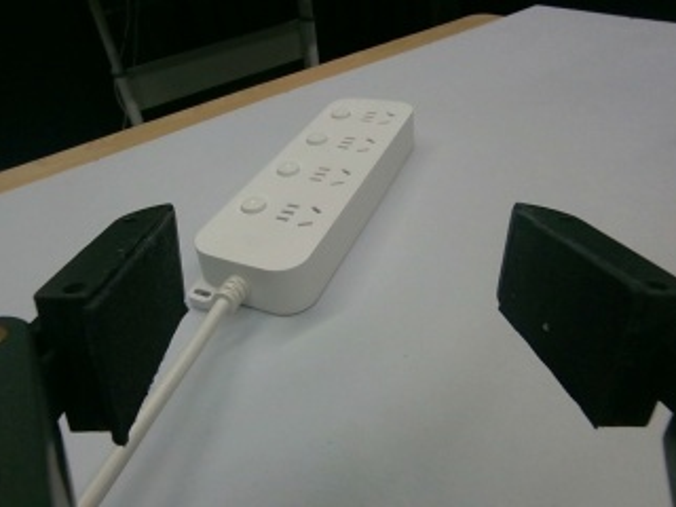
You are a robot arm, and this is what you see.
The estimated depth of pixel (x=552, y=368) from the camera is 9 cm.
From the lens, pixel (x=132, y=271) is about 8 cm away.
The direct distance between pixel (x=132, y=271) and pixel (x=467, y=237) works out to 22 cm.
